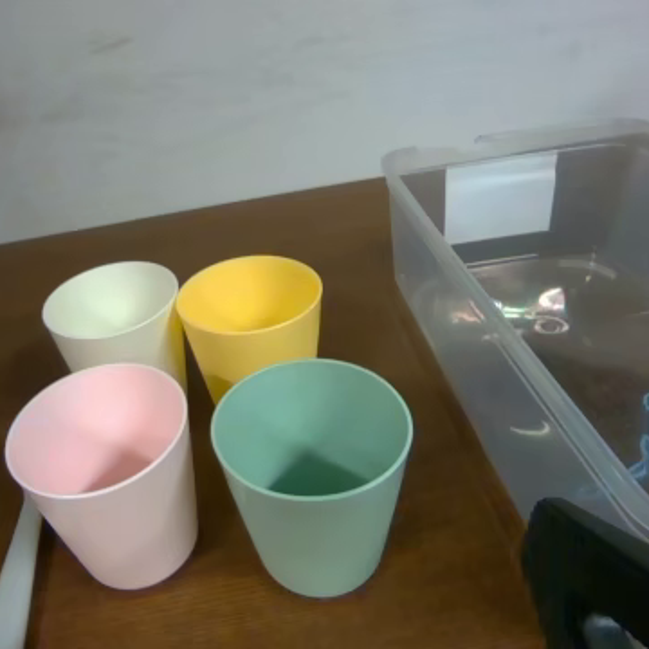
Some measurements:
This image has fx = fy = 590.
does the yellow cup at (x=253, y=296) fall within 23 inches of gripper tips
Options: Yes | No
Yes

What is the lateral distance, with direction, from the gripper tips to the pink cup at (x=100, y=433)?
Options: right by 2.9 inches | left by 2.9 inches
left by 2.9 inches

Do I correct left or right to get aligned with the teal cup at (x=312, y=417)?
Options: right | left
right

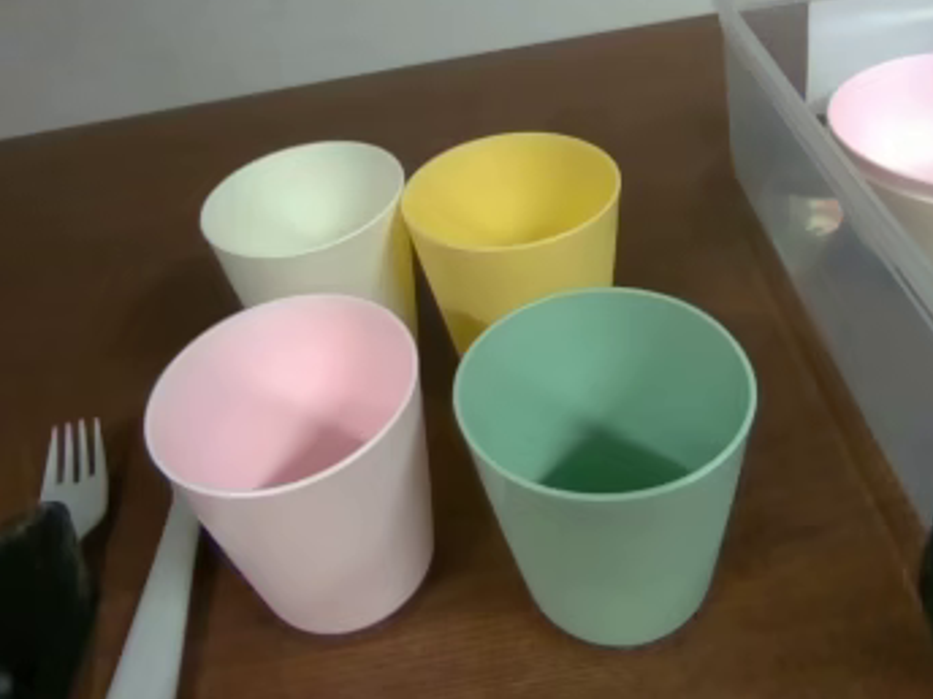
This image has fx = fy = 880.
does the yellow cup at (x=516, y=193) fall within 20 inches of gripper tips
Options: No | Yes
Yes

What is the lateral distance, with direction, from the gripper tips to the teal cup at (x=606, y=377)?
Options: right by 1.1 inches | left by 1.1 inches
right by 1.1 inches

Do I correct left or right to get aligned with the pink cup at (x=286, y=445)?
Options: right | left
left

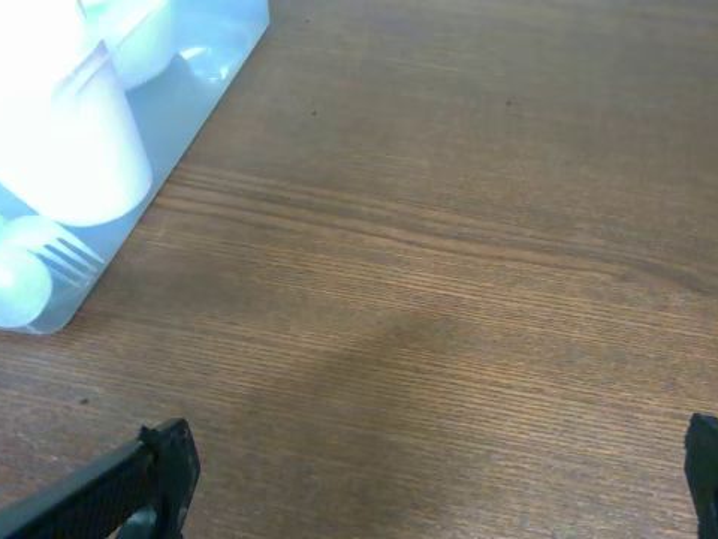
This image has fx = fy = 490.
does the container at (x=86, y=99) fall within 4.1 inches of gripper tips
Options: Yes | No
No

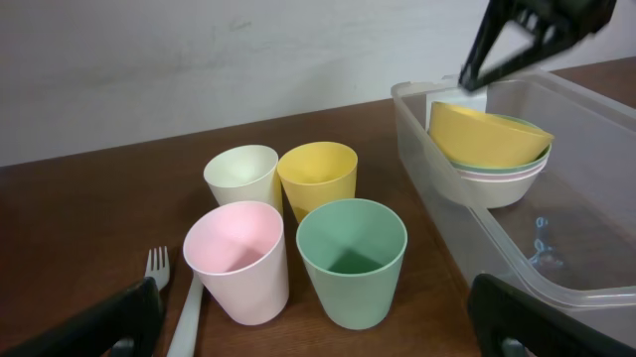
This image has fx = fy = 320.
does the teal cup at (x=352, y=231) fall within 4 inches of gripper tips
Options: Yes | No
No

